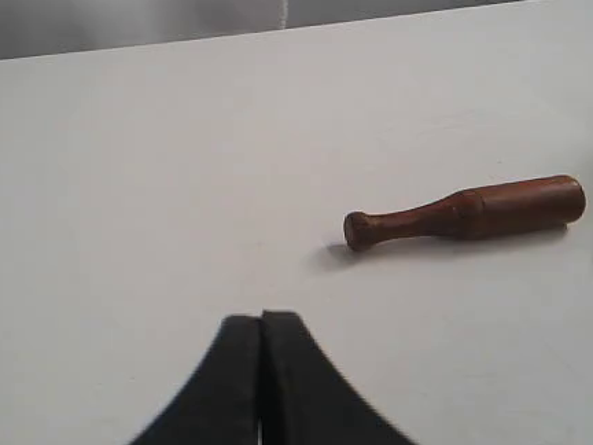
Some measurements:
Which has the larger depth value, the point at [40, 140] or the pestle seen at [464, 212]?
Answer: point at [40, 140]
So how far is the point at [551, 430] from the pestle seen at [464, 212]? Report lengths in cm. Digits only.
Answer: 12.1
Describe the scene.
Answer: A reddish-brown wooden pestle lies on its side on a plain, pale tabletop. The dark tips of a gripper point in from the bottom of the view, and the rest of the visible surface is mostly empty.
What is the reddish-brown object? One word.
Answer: Pestle
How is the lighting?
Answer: Soft and fairly even
